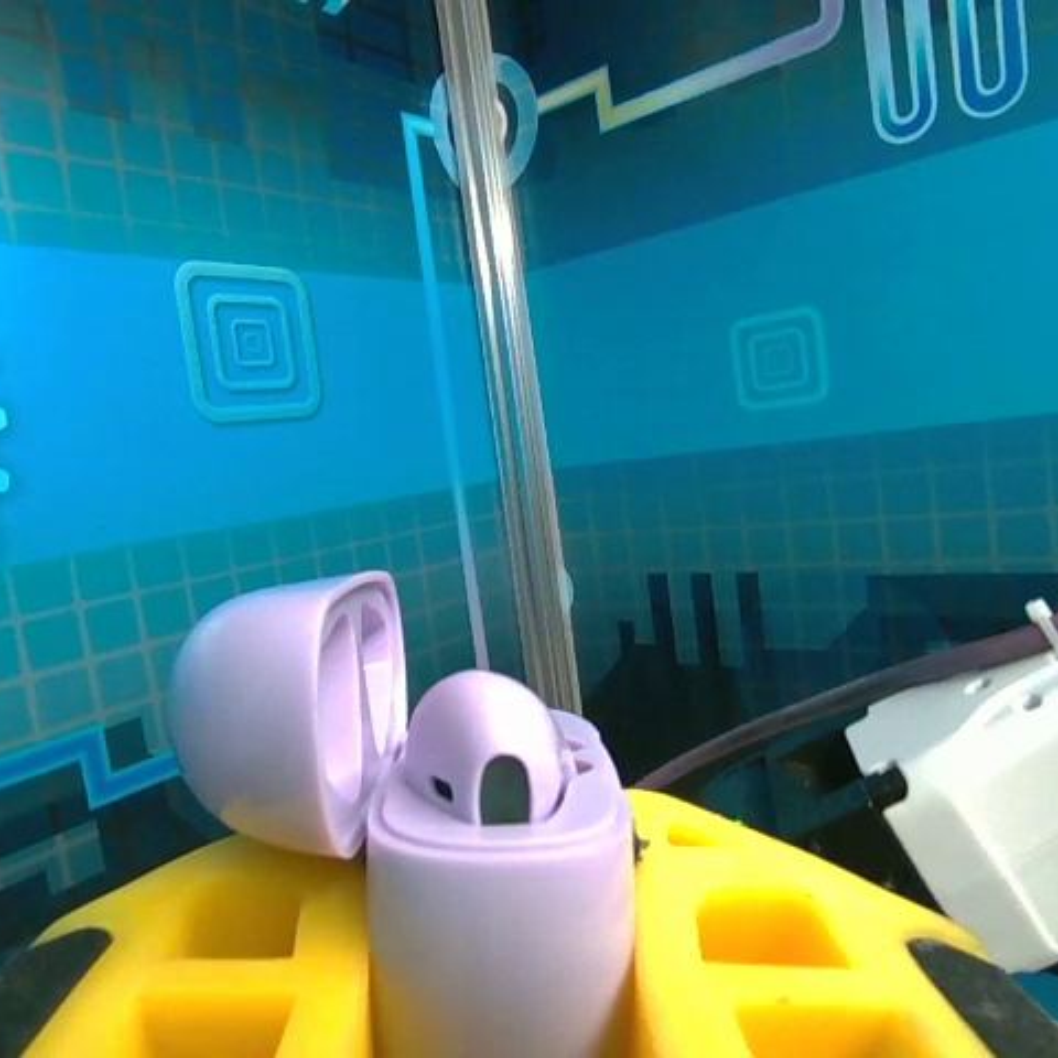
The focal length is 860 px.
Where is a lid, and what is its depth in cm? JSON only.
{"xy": [285, 715], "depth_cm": 5.8}
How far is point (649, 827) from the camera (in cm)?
7.5
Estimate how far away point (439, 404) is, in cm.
78.7
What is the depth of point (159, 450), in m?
0.577
